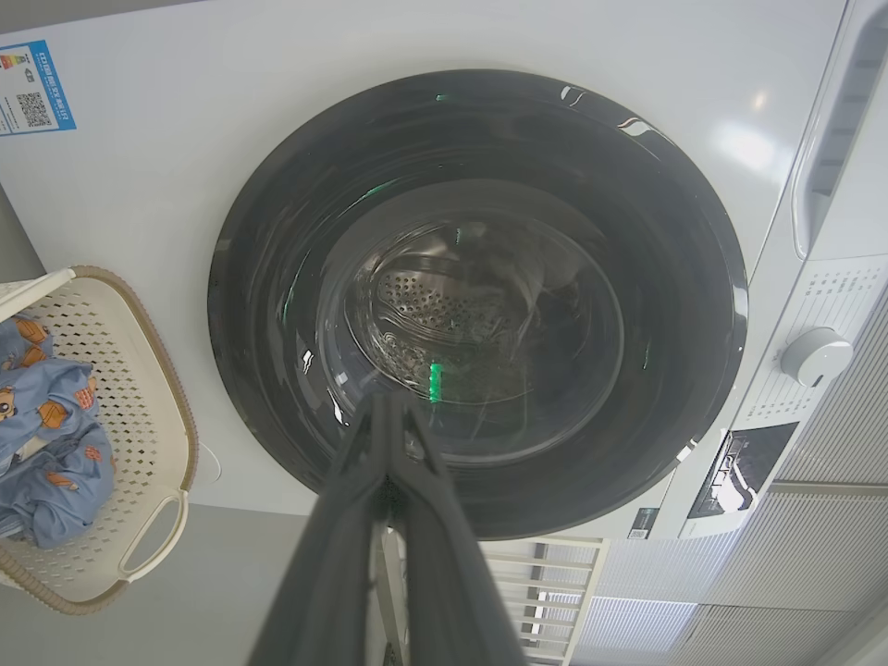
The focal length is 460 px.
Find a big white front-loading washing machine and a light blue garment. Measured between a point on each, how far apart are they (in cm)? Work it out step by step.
Big white front-loading washing machine: at (537, 211), depth ~ 36.3 cm
Light blue garment: at (41, 502), depth ~ 40.2 cm
Gap across the image ~ 50.0 cm
Depth gap = 40.2 - 36.3 = 3.9 cm
Total distance = sqrt(gap across the image**2 + depth gap**2) = sqrt(50.0**2 + 3.9**2) = 50.2 cm
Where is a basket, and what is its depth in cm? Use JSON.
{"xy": [78, 299], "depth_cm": 42.9}
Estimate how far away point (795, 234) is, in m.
0.349
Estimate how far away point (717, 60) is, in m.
0.294
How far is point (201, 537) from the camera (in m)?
0.775
